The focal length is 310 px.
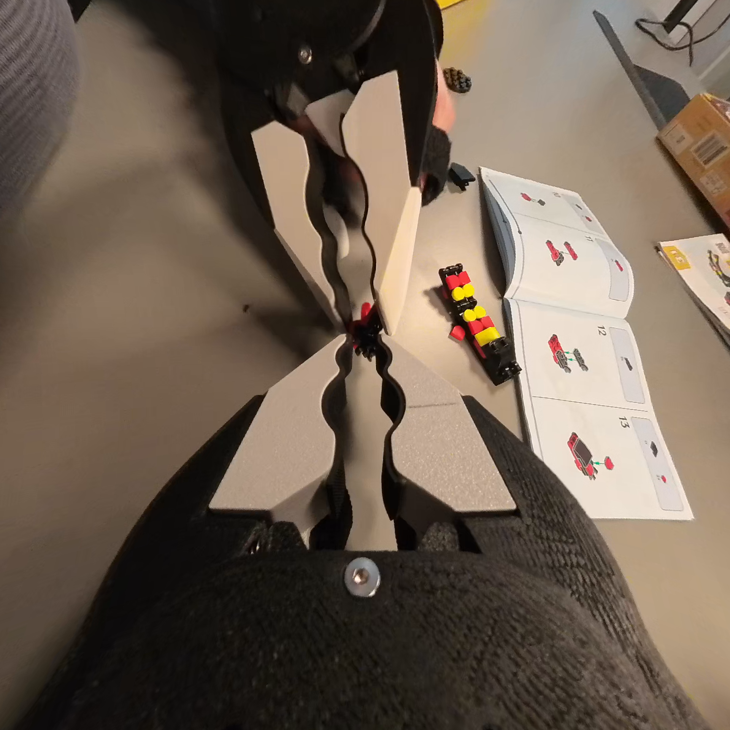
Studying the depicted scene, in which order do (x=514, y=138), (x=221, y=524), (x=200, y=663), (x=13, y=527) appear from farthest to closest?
(x=514, y=138) → (x=13, y=527) → (x=221, y=524) → (x=200, y=663)

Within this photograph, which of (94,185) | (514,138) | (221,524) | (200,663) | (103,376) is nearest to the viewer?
(200,663)

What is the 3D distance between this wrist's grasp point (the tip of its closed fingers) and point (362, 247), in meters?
0.077

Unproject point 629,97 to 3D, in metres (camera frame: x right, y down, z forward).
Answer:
(0.343, -0.346, 0.397)

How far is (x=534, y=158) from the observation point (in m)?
0.287

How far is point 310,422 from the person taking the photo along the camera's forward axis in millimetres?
86

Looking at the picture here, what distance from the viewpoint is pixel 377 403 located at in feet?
0.528

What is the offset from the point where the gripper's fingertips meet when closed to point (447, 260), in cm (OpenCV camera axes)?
(5.8, -5.9, 5.9)

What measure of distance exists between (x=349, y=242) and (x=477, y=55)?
0.328 m

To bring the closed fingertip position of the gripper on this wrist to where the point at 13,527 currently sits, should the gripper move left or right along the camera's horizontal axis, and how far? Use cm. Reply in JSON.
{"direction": "left", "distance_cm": 12.5}

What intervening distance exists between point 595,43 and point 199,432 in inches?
27.85

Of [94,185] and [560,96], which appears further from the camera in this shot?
[560,96]

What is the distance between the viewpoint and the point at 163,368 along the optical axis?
142 millimetres

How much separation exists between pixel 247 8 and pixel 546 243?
8.05 inches

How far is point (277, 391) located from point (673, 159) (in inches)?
20.93

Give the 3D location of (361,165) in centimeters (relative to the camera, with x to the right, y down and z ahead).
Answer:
(-0.1, -8.2, 12.7)

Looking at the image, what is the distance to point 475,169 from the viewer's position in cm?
25.9

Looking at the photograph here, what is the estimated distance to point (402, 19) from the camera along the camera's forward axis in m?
0.110

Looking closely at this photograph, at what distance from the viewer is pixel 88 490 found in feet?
0.389

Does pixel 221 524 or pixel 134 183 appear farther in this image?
pixel 134 183

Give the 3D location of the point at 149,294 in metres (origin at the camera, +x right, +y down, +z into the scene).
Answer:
(-0.108, -0.035, 0.153)

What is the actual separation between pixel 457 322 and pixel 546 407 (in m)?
0.073

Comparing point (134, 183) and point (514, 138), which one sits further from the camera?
point (514, 138)

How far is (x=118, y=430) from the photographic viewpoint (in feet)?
0.421

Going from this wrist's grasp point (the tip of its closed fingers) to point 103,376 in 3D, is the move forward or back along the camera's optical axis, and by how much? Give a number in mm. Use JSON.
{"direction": "back", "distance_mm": 19}

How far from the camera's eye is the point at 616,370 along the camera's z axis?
0.208 m

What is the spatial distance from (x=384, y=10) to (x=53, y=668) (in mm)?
251
